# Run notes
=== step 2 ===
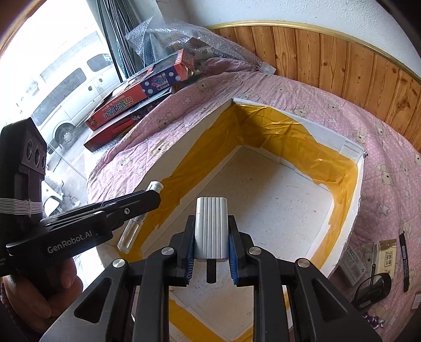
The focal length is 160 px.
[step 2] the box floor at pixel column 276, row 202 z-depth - 25.4 centimeters
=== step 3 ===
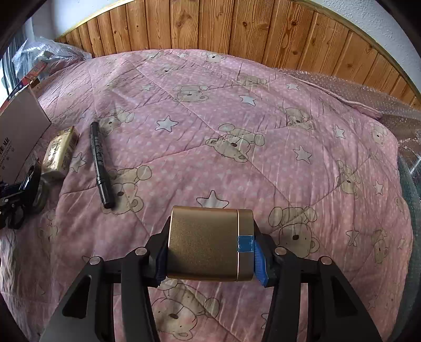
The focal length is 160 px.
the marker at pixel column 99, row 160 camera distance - 15.2 centimeters
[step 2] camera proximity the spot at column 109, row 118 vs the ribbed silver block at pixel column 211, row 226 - the ribbed silver block at pixel column 211, row 226
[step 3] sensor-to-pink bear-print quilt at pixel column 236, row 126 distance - 19.9 centimeters
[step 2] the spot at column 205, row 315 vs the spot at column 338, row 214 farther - the spot at column 205, row 315
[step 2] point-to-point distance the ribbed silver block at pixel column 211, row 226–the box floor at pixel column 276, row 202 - 19.0 centimeters
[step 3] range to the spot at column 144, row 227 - 13.2 centimeters
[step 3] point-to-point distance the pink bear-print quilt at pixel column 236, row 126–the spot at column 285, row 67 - 28.7 centimeters
